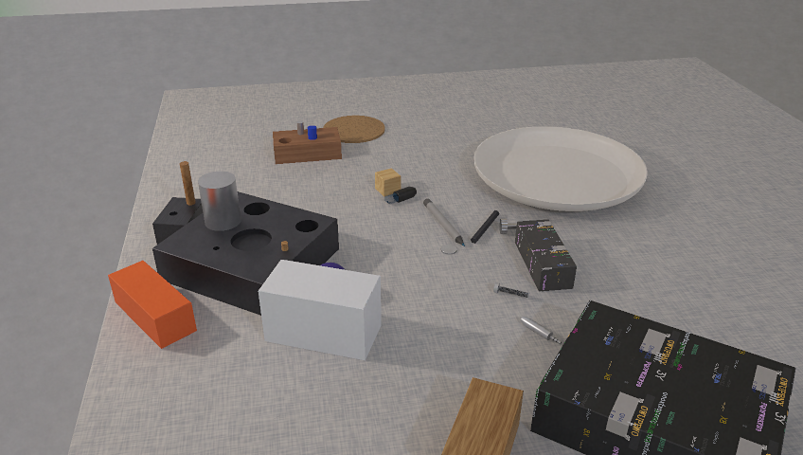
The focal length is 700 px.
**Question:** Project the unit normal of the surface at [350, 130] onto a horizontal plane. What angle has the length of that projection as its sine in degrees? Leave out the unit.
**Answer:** 0

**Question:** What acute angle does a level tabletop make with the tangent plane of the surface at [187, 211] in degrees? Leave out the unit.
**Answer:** 0

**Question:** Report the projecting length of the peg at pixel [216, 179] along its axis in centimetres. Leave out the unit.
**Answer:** 5

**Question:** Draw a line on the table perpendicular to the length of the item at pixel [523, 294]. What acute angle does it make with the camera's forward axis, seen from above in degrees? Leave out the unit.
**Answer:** 22

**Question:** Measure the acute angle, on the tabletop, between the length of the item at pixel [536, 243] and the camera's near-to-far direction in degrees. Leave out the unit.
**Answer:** 8

